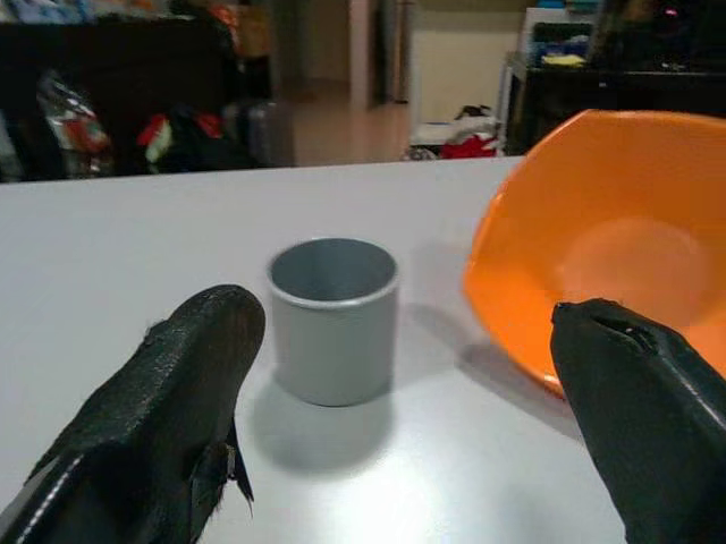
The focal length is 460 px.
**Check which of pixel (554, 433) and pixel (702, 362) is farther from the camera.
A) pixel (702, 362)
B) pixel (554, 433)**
B

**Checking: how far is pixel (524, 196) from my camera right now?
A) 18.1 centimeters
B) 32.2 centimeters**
B

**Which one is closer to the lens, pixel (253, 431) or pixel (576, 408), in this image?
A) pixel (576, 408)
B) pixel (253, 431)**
A

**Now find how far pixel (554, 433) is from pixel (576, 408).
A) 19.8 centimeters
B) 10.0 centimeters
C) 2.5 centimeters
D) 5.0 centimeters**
A

